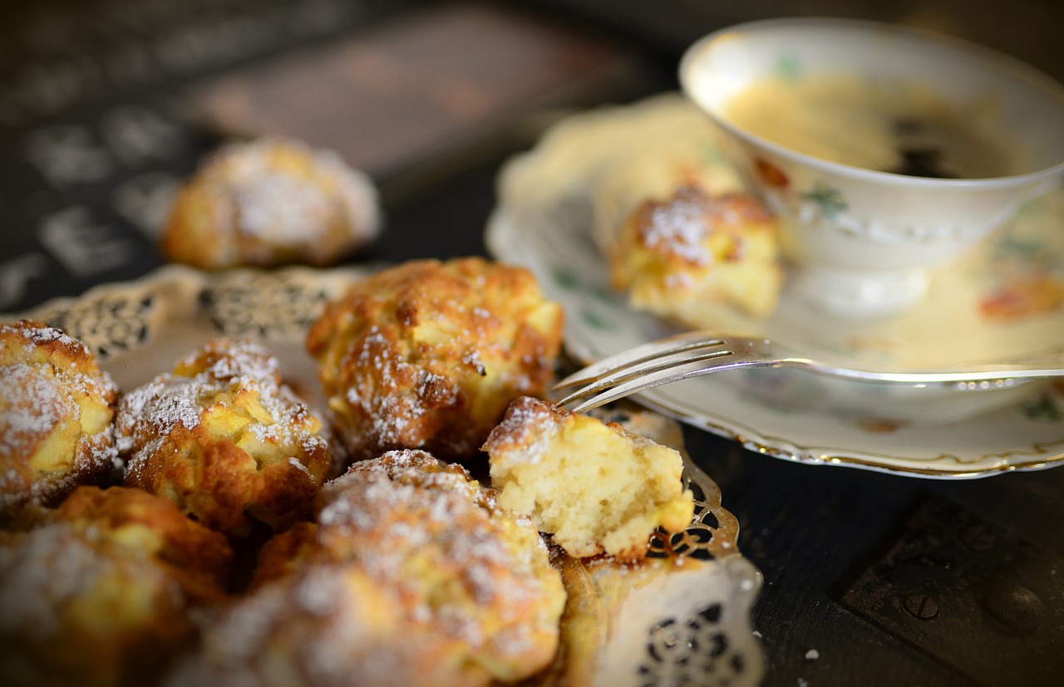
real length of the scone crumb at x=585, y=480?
1.9 in

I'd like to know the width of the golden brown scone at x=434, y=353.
2.4 in

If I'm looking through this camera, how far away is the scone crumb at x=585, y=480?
8.6 in

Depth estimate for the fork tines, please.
9.5 in

